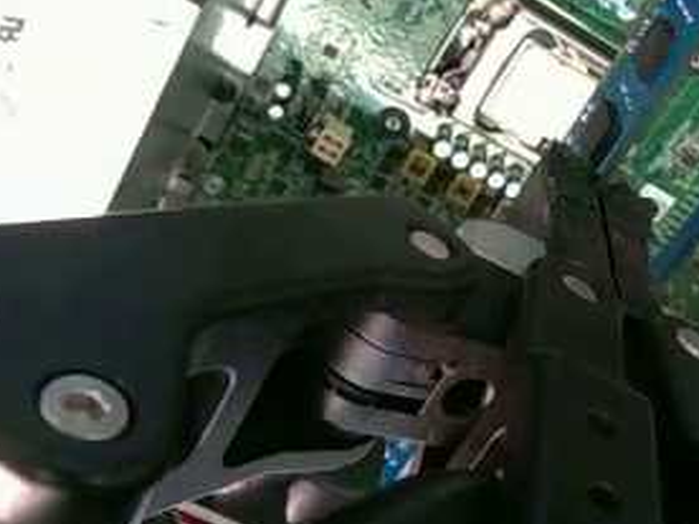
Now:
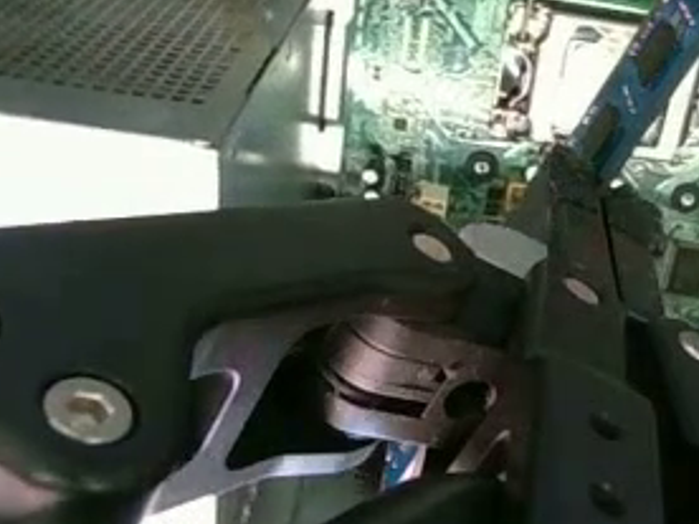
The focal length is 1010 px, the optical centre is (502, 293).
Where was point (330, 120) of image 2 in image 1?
[261, 19]
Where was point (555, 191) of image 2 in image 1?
[554, 188]
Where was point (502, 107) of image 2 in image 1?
[436, 74]
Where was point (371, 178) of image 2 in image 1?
[282, 92]
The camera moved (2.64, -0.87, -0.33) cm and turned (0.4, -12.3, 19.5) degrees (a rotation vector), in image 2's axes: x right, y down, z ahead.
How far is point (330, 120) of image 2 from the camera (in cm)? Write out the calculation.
In image 1: (261, 19)
Lens distortion: small
With the camera's turn undone = (261, 19) rotated by (-0.4, 12.3, -19.5) degrees = (406, 93)
Shift in x = 406 - 330 = 76 px
Pixels from centre = 406 - 502 = -96 px
Depth = (focal length * move right - pixels from centre * move ahead) / shift = (1010 * 2.64 - (-96) * (-0.33)) / 76 = (2666.4 - 31.68) / 76 = 2634.72 / 76 = 34.7 cm
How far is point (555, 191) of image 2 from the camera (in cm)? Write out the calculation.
In image 1: (554, 188)
Lens distortion: small
With the camera's turn undone = (554, 188) rotated by (-0.4, 12.3, -19.5) degrees = (734, 143)
Shift in x = 734 - 555 = 179 px
Pixels from centre = 734 - 502 = 232 px
Depth = (focal length * move right - pixels from centre * move ahead) / shift = (1010 * 2.64 - 232 * (-0.33)) / 179 = (2666.4 - (-76.56)) / 179 = 2742.96 / 179 = 15.3 cm
